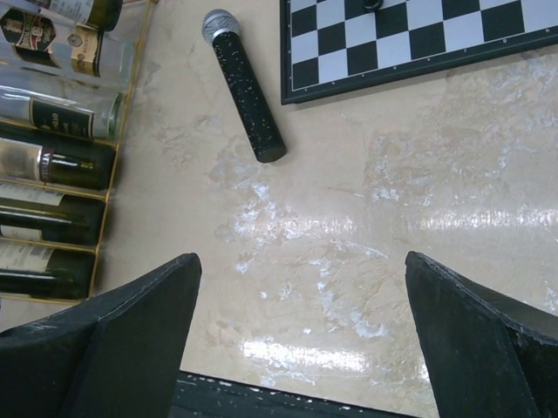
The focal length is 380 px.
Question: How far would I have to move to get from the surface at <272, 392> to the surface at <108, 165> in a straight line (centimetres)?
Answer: Around 40.7 centimetres

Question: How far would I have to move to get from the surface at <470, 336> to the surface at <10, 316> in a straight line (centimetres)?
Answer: Around 85.6 centimetres

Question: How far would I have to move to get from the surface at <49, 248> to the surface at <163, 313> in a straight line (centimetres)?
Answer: Around 54.0 centimetres

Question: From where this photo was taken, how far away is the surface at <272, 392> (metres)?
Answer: Around 0.440 metres

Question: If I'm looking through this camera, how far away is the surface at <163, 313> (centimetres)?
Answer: Around 11.3 centimetres

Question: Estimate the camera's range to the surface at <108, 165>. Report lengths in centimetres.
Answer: Around 59.2 centimetres

